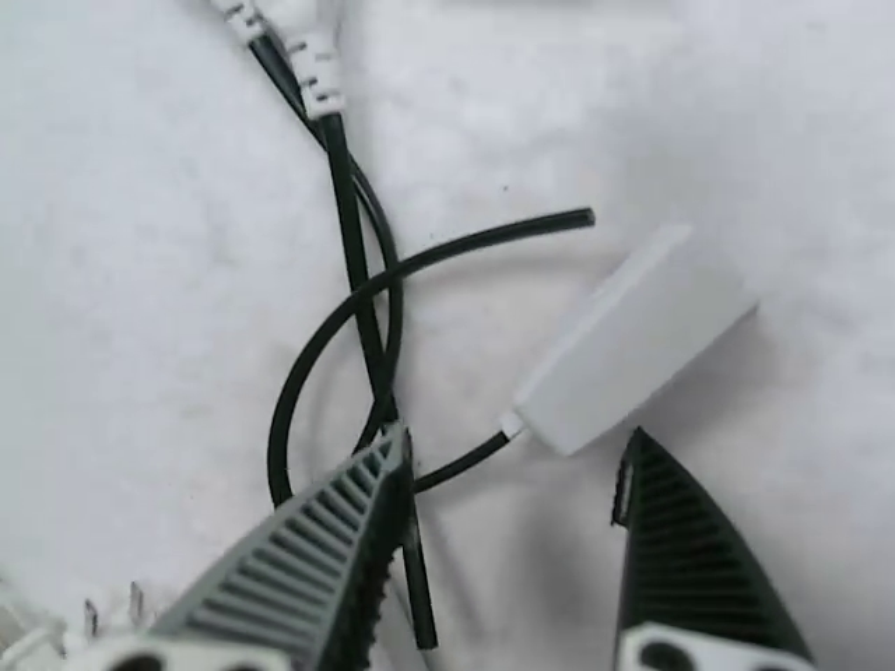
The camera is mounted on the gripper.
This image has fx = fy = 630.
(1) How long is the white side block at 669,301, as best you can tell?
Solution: About 4.8 cm
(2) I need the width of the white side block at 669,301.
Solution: About 2.2 cm
